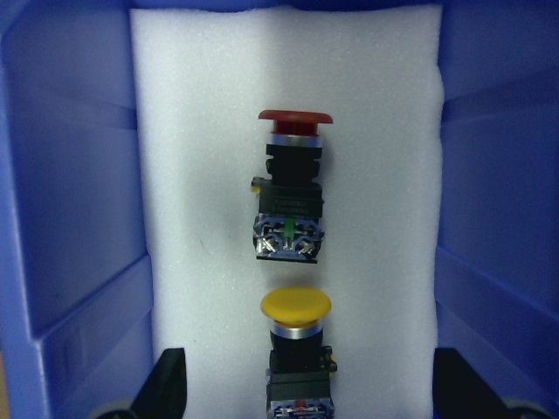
camera to the spot at pixel (537,39) distance pls
Measure in cm. -> Approx. 14.4 cm.
Range to the spot at pixel (146,154)? Measure in cm. -> Approx. 23.0 cm.
how far is the spot at pixel (478,153) from the spot at pixel (522,121) in real life
Measure in cm. -> Approx. 3.6 cm.
Is the spot at pixel (335,329) in excess of 50 cm from the lens? True or false? -> False.
